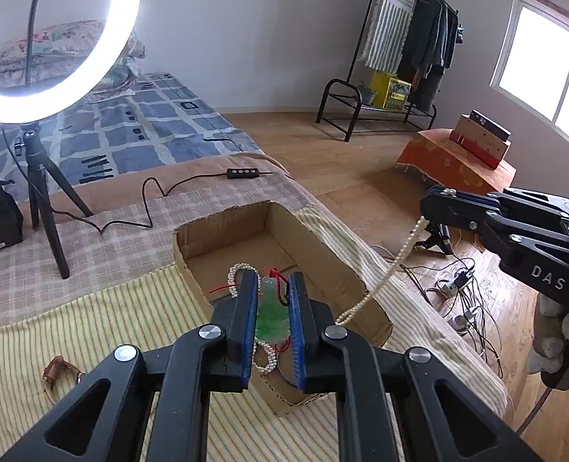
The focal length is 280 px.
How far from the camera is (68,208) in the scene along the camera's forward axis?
1.233ft

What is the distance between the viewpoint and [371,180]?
1434mm

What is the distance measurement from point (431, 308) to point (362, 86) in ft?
6.063

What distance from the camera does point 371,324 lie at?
32.7cm

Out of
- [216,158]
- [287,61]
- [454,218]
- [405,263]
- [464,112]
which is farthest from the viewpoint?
[464,112]

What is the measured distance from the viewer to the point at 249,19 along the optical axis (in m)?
1.306

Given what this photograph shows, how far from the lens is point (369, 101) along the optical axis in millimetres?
1812

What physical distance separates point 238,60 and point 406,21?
1323mm

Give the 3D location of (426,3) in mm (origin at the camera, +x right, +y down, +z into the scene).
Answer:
(1151, -1722, 1357)

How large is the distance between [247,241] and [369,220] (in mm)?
839

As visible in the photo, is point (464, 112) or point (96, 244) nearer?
point (96, 244)

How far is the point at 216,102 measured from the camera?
63.41 inches

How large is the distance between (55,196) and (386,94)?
2141 millimetres

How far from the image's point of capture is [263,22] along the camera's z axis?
4.478 feet

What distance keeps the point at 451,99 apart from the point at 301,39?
6.100 feet

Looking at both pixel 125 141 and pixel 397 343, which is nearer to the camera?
pixel 397 343

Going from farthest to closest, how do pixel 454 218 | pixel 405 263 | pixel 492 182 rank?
pixel 492 182 → pixel 405 263 → pixel 454 218

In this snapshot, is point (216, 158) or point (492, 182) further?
point (492, 182)

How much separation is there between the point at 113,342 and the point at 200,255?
0.176 metres

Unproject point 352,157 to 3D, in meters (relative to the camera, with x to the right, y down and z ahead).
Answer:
(0.417, -0.444, 1.599)

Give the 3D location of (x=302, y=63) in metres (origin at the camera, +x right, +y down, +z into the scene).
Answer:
(0.145, -1.221, 1.752)

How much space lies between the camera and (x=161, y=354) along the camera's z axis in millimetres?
72

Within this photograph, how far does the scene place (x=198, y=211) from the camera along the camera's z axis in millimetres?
457
